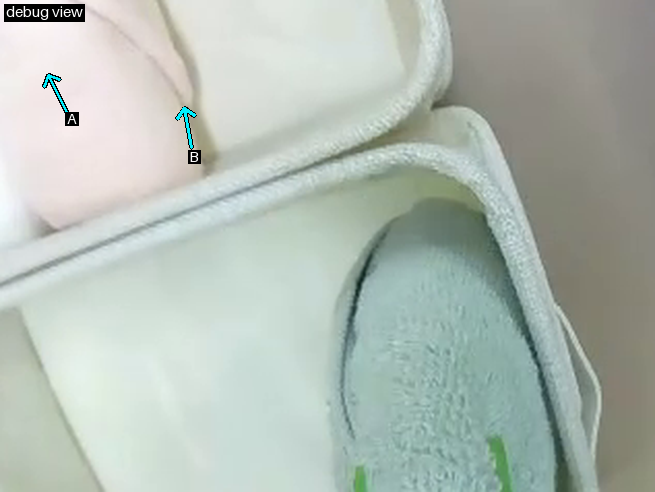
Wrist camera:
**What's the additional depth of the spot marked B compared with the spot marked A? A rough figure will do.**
4 cm

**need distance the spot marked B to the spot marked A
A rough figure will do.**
7 cm

